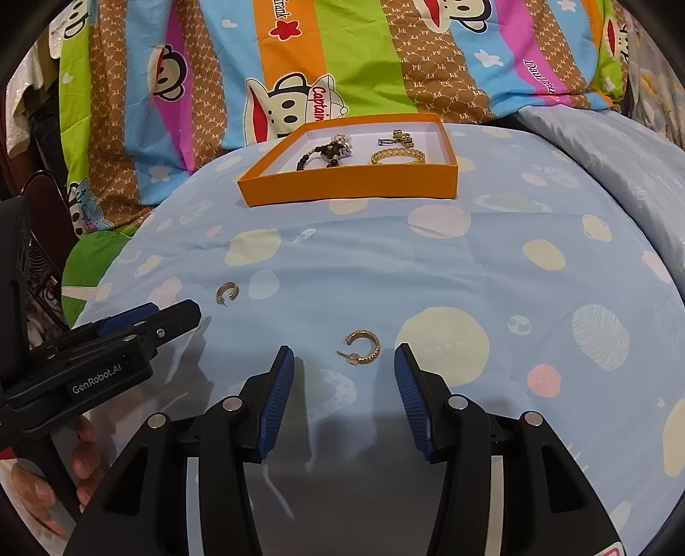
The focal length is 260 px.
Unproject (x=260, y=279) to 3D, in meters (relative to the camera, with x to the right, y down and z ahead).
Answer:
(-0.060, -0.006, 0.182)

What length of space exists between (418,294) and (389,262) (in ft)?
0.104

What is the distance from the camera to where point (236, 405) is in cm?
7.3

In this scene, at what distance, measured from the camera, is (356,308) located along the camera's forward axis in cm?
15.0

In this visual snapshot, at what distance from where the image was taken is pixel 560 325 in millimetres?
112

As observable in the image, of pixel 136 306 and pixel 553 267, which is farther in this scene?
pixel 136 306

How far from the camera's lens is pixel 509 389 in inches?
3.96

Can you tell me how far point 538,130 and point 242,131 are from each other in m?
0.562

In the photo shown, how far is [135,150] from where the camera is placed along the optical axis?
1.346 ft

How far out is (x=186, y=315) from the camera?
141 millimetres

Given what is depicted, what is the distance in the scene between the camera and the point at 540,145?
271 mm

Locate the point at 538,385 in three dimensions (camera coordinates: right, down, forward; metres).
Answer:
(0.094, 0.047, 0.097)

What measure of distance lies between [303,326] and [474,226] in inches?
5.47

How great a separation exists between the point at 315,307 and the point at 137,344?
10.1cm

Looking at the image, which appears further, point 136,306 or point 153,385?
point 136,306

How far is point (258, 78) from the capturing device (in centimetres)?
38.9

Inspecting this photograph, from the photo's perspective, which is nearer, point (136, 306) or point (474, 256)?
point (474, 256)

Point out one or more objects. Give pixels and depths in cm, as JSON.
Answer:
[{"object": "orange tray", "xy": [342, 184], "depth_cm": 21.7}]
